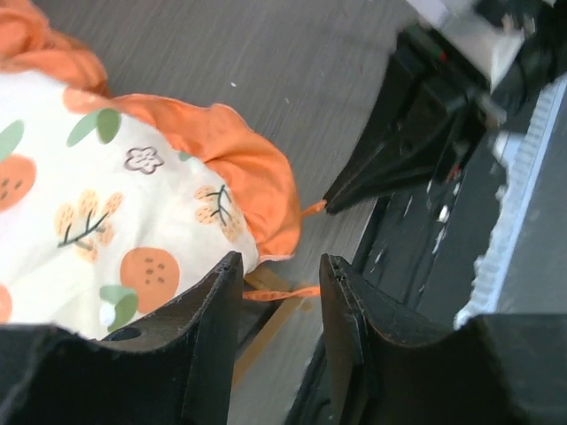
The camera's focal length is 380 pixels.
nearer the camera, the point at x=44, y=70 or the point at x=414, y=301: The point at x=44, y=70.
Euclidean distance the point at x=414, y=301 to the point at x=14, y=282: 31.2 centimeters.
depth excess of the point at x=462, y=190 over the point at x=196, y=328: 30.0 centimeters.
camera-to-point at x=313, y=183 distance: 39.0 centimeters.
camera-to-point at x=500, y=48 distance: 17.5 centimeters.
measured depth of the point at x=14, y=282: 20.7 centimeters.
